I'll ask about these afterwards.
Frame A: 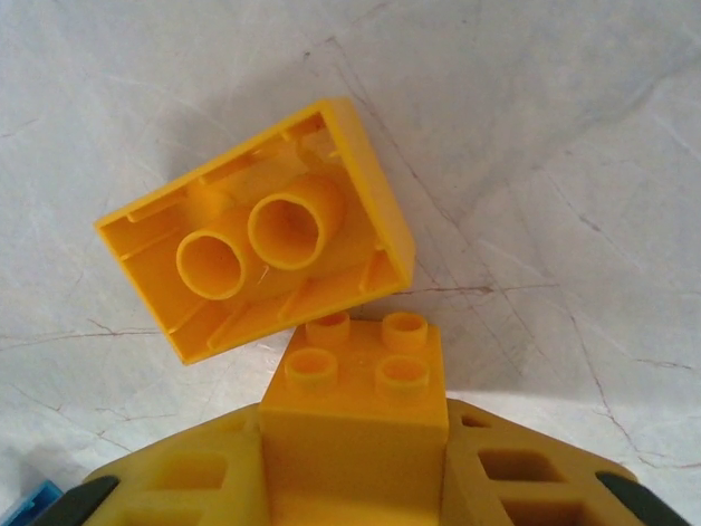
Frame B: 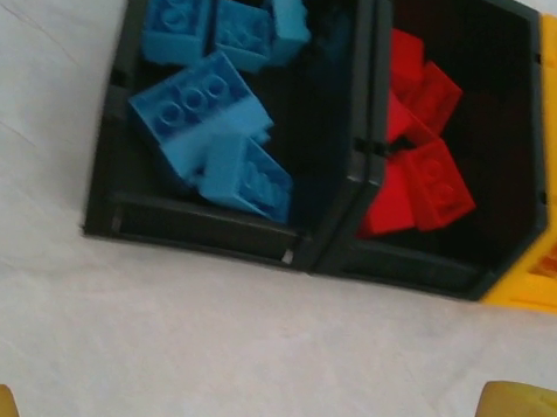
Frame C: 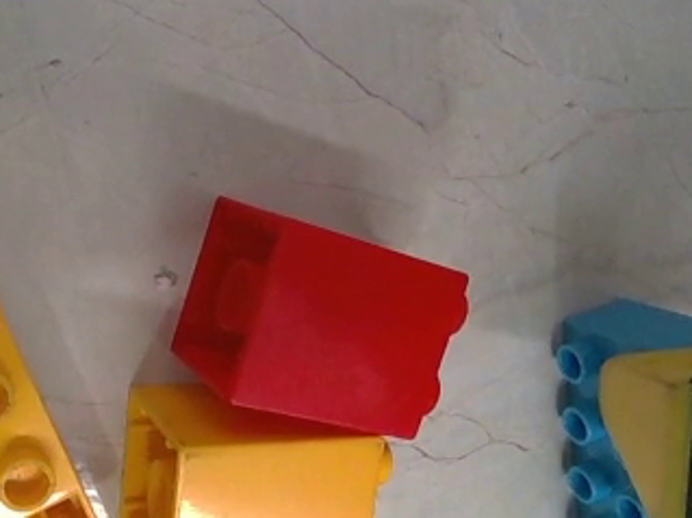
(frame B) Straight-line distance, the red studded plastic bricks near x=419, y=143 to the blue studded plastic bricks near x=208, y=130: 15 centimetres.
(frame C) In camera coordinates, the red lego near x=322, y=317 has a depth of 14 centimetres.
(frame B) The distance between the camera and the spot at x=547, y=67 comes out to 30 centimetres.
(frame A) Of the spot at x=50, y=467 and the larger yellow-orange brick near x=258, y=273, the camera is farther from the spot at x=50, y=467.
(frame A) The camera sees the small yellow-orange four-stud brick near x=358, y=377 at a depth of 8 centimetres.
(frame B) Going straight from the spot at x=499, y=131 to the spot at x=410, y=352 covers 15 centimetres.
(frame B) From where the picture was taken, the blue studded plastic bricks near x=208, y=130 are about 24 centimetres away.
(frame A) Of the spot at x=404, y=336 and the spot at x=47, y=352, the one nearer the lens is the spot at x=404, y=336.
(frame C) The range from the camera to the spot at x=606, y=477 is 21 centimetres.
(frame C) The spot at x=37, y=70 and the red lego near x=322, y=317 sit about 6 centimetres from each other.
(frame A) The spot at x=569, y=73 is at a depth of 8 centimetres.
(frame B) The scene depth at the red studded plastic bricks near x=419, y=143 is 32 centimetres.
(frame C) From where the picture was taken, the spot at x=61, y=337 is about 15 centimetres away.
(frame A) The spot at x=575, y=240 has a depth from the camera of 9 centimetres.
